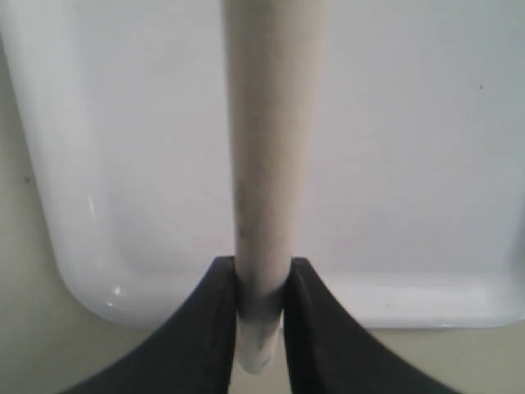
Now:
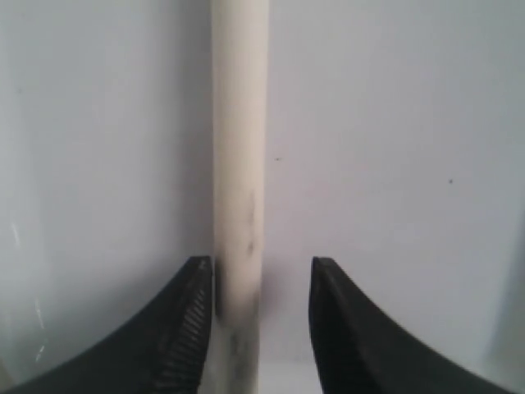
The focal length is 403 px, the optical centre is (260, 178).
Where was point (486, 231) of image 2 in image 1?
[511, 135]
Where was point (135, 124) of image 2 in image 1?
[186, 37]
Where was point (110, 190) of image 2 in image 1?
[161, 105]
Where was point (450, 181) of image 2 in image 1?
[479, 87]
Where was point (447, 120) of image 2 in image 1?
[478, 26]
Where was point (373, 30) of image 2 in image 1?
out of view
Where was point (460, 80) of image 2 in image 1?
out of view
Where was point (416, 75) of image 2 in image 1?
out of view
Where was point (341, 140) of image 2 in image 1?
[379, 49]
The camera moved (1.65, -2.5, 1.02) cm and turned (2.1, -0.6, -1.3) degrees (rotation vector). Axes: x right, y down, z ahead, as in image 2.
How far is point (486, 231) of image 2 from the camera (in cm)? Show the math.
Same point in image 1: (511, 135)
Lens distortion: small
Without the rotation = (511, 135) rotated by (-2.1, 0.6, 1.3) degrees = (517, 155)
Shift in y = 155 − 231 = -76 px
Pixels from centre = 155 − 178 = -23 px
Depth = (focal length × move down − pixels from centre × move ahead) / shift = (403 × (-2.5) − (-23) × 1.02) / (-76) = (-1007.5 − (-23.46)) / (-76) = -984.04 / (-76) = 12.9 cm
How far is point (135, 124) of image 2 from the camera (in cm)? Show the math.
Same point in image 1: (186, 37)
Lens distortion: small
Without the rotation = (186, 37) rotated by (-2.1, 0.6, 1.3) degrees = (194, 52)
Shift in y = 52 − 124 = -72 px
Pixels from centre = 52 − 178 = -126 px
Depth = (focal length × move down − pixels from centre × move ahead) / shift = (403 × (-2.5) − (-126) × 1.02) / (-72) = (-1007.5 − (-128.52)) / (-72) = -878.98 / (-72) = 12.2 cm
